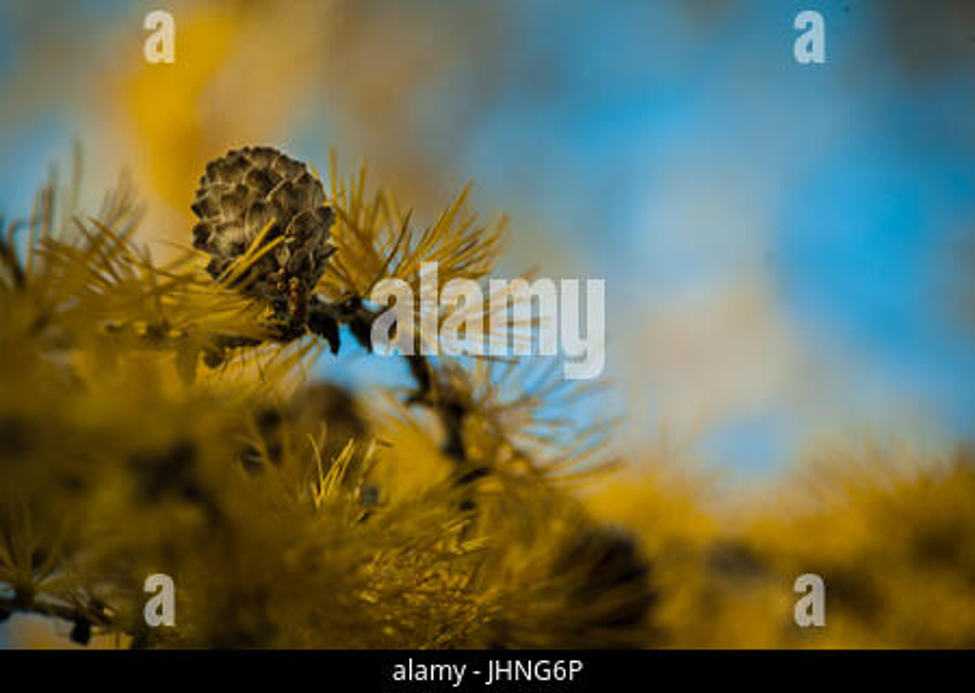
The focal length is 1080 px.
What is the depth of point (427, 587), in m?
0.197
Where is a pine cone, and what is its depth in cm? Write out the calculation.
Position in the image: (256, 208)
Endpoints: (232, 150), (306, 325)
Size in the image = √((306 − 232)² + (325 − 150)²) = 190 px
True size ≈ 3.1 cm
Distance from the camera = focal length × true size ÷ size in the image = 1080 × 3.1 ÷ 190 = 17.6 cm
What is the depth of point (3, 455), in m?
0.125
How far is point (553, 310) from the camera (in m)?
0.218
